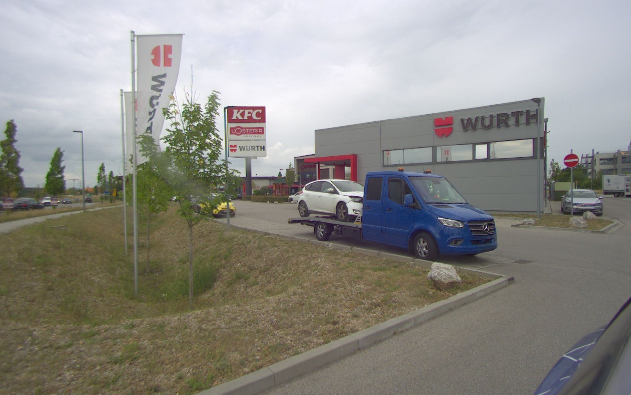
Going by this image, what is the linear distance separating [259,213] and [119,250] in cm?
1062

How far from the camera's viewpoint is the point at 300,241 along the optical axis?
11581 millimetres

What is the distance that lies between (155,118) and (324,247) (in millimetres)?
6314

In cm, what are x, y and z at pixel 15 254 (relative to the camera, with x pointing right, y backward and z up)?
(-747, -824, -147)

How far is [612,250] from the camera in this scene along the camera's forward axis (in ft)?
28.1

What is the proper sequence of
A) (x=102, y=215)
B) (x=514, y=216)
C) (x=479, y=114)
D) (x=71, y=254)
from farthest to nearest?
(x=102, y=215)
(x=479, y=114)
(x=514, y=216)
(x=71, y=254)

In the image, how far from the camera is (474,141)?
69.7 ft

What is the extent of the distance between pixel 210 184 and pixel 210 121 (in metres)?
1.43

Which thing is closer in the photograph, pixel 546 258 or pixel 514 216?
pixel 546 258

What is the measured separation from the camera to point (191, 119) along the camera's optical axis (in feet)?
24.1

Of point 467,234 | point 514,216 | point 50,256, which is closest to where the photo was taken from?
point 467,234

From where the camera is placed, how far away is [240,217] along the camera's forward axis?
76.2 ft

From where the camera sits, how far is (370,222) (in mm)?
9486

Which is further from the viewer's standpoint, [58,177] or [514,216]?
[58,177]

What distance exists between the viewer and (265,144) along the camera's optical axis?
70.1 m

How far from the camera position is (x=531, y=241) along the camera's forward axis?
1032 cm

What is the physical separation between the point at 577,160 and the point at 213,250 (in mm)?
16293

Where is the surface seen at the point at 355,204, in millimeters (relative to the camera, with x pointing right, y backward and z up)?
(1407, -10386, -319)

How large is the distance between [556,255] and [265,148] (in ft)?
212

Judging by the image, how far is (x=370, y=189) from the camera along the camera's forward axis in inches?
384

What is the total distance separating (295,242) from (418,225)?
4.67m

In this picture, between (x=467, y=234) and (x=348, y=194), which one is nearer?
(x=467, y=234)

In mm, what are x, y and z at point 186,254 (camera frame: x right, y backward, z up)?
(-5417, -14203, -2551)
